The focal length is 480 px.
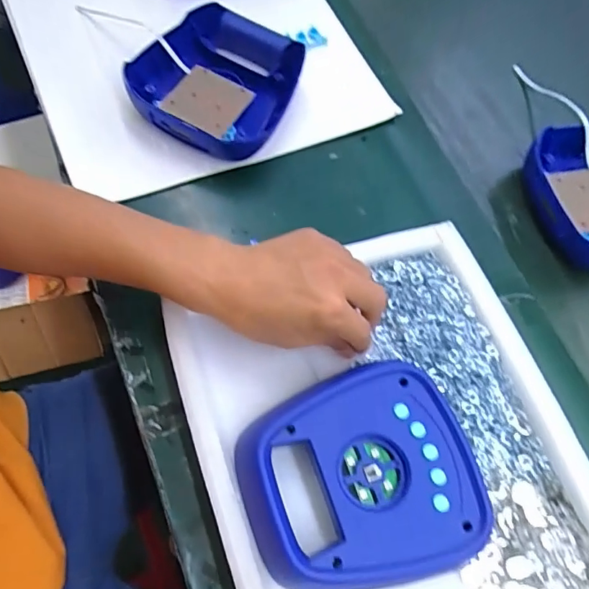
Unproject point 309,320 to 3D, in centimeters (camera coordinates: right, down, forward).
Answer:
(1.0, 2.0, 36.0)

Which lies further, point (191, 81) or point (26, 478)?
point (191, 81)

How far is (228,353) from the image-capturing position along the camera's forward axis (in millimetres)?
423

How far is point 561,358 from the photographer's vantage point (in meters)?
0.493

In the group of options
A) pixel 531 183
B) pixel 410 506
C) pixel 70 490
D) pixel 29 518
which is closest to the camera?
pixel 410 506

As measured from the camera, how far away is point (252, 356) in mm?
427

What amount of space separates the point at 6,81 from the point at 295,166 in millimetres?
953

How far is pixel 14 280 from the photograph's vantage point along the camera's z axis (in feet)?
2.743

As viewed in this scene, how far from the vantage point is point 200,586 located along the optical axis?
35.7 centimetres

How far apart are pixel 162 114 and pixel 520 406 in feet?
1.447

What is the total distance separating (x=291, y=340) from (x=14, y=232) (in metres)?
0.239

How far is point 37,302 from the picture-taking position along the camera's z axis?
32.80 inches

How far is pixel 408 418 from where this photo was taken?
37.8 cm

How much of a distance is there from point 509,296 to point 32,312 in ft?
2.542

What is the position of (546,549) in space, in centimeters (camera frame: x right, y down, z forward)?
(19.6, 20.0, 38.4)

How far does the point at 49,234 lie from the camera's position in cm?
37.2

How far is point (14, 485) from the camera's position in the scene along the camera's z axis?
1.369ft

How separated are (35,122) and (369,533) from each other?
103.2cm

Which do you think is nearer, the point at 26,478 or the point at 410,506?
the point at 410,506

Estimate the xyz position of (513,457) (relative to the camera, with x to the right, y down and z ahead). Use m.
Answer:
(0.180, 0.137, 0.411)

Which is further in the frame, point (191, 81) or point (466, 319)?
point (191, 81)

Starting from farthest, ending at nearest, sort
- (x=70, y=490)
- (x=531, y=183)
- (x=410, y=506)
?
(x=531, y=183) > (x=70, y=490) > (x=410, y=506)

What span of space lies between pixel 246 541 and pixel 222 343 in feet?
0.533
